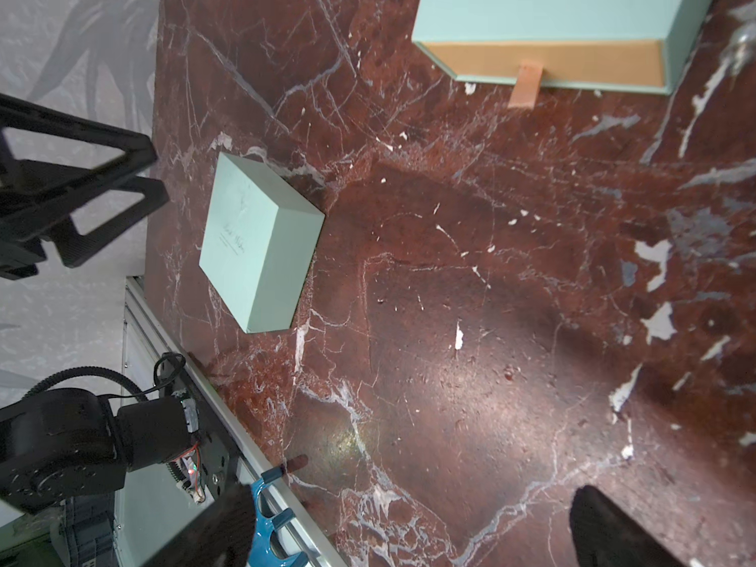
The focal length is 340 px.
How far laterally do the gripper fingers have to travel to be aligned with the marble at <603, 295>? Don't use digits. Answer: Seven centimetres right.
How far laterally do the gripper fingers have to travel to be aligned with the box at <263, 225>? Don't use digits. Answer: Ten centimetres left.
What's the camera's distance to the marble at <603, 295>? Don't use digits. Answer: Thirteen centimetres.
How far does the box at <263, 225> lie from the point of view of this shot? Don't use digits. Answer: Twenty-two centimetres.
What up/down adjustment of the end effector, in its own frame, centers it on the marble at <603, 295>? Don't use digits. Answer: Three centimetres up.
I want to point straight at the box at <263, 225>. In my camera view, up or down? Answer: Up.
